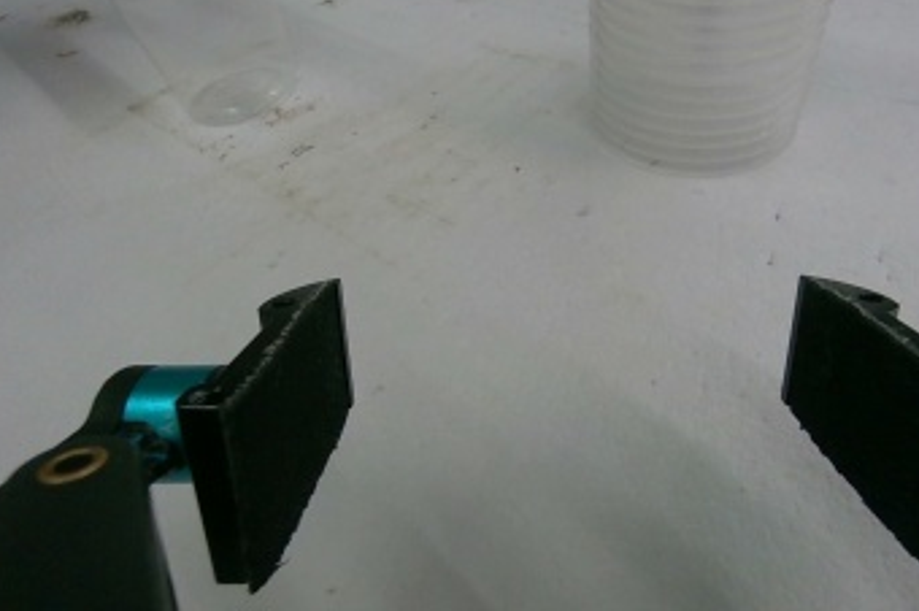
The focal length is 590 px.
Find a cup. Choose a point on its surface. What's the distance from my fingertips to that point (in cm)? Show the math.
Where the fingertips would meet: at (551, 320), depth: about 11.2 cm
Cup: at (706, 28), depth: about 15.4 cm
Forward = object depth - fingertip depth = 15.4 - 11.2 = 4.2 cm
Right of the fingertips: about 4.4 cm
Down from the fingertips: about -7.4 cm
Distance = sqrt(forward^2 + right^2 + down^2) = sqrt(4.2^2 + 4.4^2 + (-7.4)^2) = 9.6 cm
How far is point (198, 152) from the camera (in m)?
0.22
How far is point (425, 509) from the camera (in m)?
0.12
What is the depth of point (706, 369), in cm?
13.6
